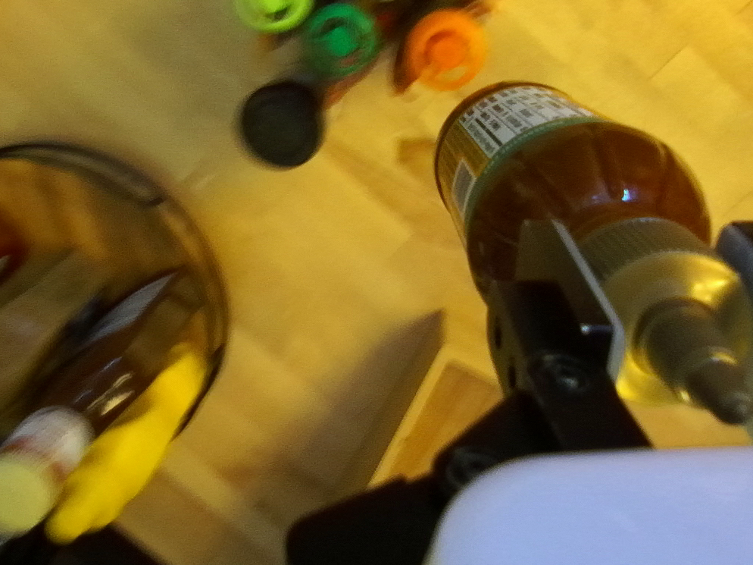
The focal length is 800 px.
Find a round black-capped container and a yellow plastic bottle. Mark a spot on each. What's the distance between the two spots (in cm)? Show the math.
Round black-capped container: at (281, 123), depth: about 40.2 cm
Yellow plastic bottle: at (128, 449), depth: about 45.6 cm
Gap in the image plane: about 20.2 cm
Depth gap = 45.6 - 40.2 = 5.4 cm
Total distance = sqrt(gap in the image plane^2 + depth gap^2) = sqrt(20.2^2 + 5.4^2) = 20.9 cm
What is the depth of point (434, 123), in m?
0.50
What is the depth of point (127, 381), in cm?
42.6
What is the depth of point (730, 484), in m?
0.08
